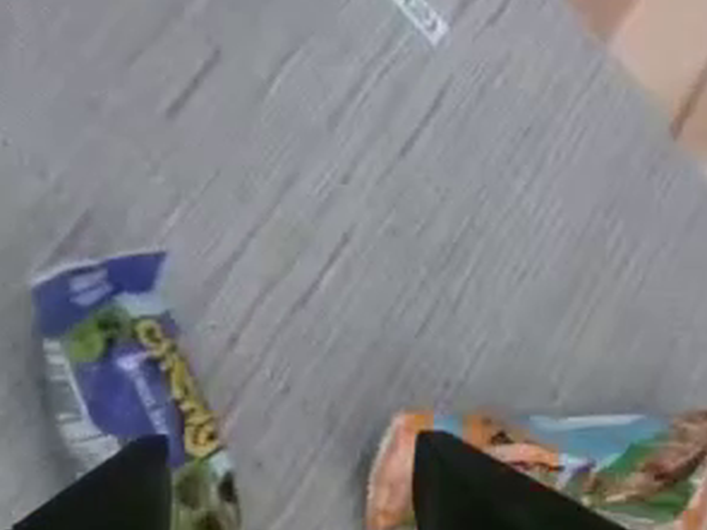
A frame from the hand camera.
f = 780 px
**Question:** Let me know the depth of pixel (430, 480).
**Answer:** I'd say 3.9 in.

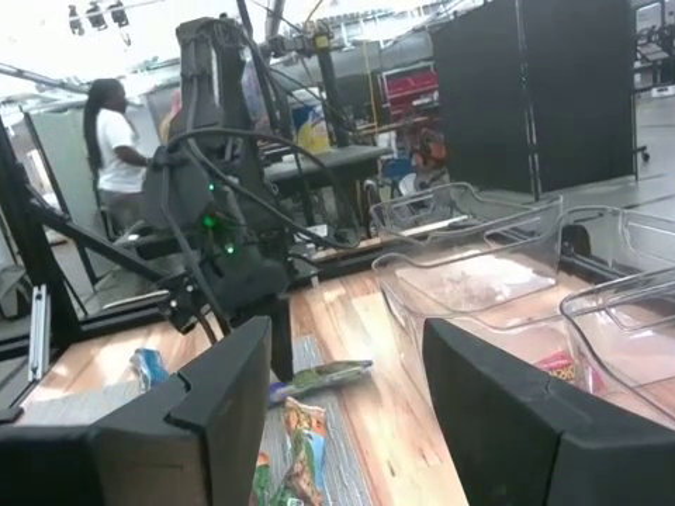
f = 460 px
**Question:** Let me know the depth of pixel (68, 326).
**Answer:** I'd say 27.9 in.

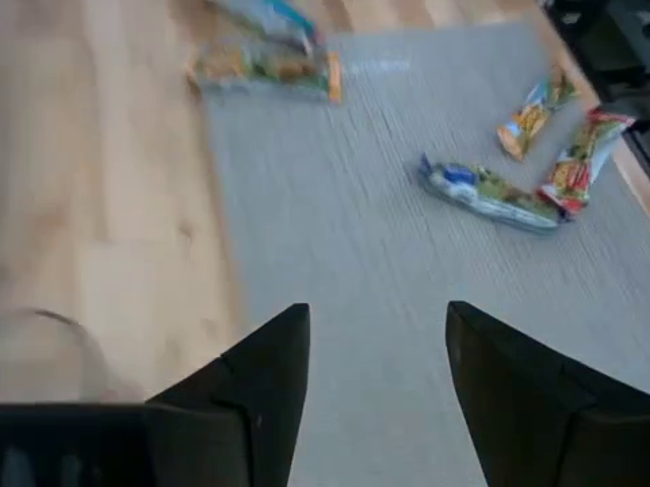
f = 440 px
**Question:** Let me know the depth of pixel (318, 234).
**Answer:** I'd say 13.3 in.

